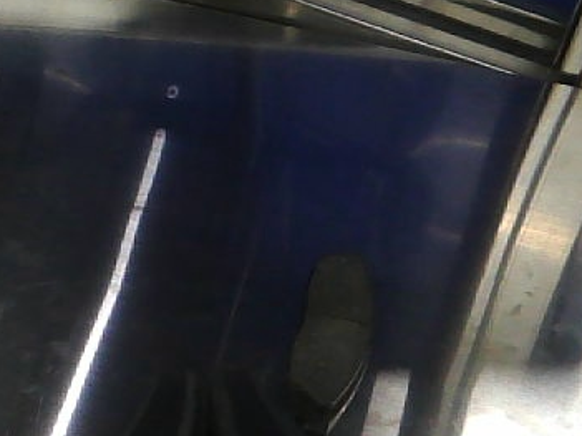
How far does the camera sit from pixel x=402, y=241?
480 millimetres
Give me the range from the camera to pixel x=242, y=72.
595 millimetres
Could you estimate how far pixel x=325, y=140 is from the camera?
547 millimetres
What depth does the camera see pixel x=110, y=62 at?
579 millimetres
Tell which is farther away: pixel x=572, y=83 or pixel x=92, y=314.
pixel x=572, y=83
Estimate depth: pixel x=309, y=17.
650 millimetres
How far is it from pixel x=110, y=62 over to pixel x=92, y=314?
257 millimetres
